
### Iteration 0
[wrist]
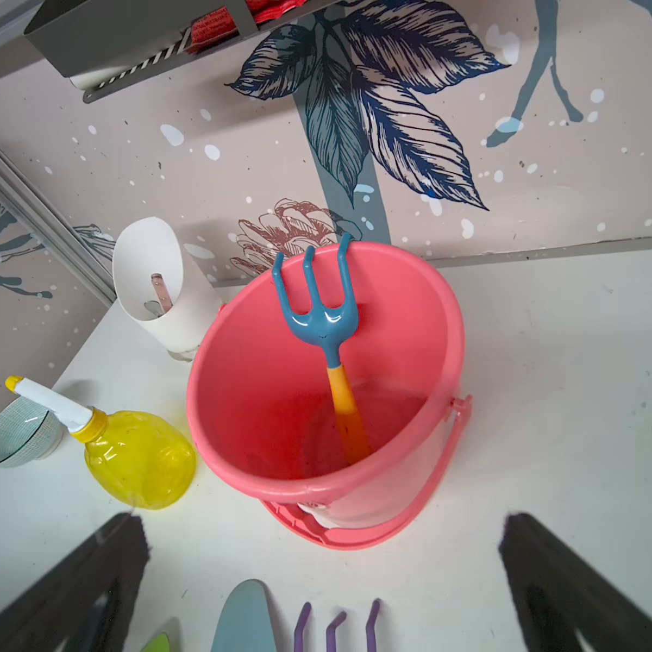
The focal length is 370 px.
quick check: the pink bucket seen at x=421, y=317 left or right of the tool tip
right

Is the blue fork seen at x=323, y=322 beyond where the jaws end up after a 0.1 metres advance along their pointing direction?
yes

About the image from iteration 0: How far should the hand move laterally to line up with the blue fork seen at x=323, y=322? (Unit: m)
left: 0.003 metres


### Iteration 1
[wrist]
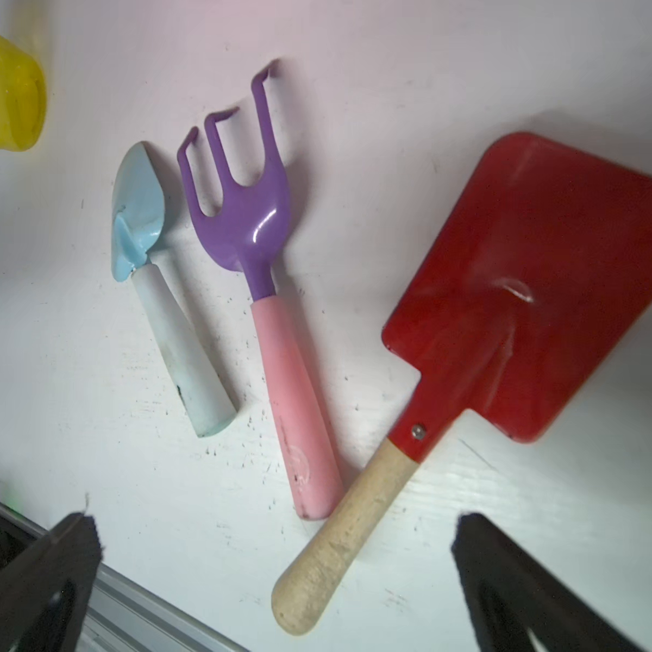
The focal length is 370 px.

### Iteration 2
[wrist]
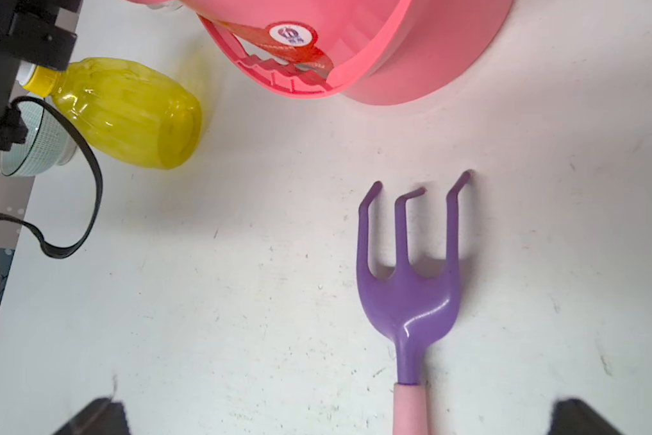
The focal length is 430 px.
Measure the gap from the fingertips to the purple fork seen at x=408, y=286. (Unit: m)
0.155 metres

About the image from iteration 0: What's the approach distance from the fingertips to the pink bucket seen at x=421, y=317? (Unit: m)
0.219 metres

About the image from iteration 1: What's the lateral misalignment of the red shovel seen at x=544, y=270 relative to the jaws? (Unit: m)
right: 0.092 metres

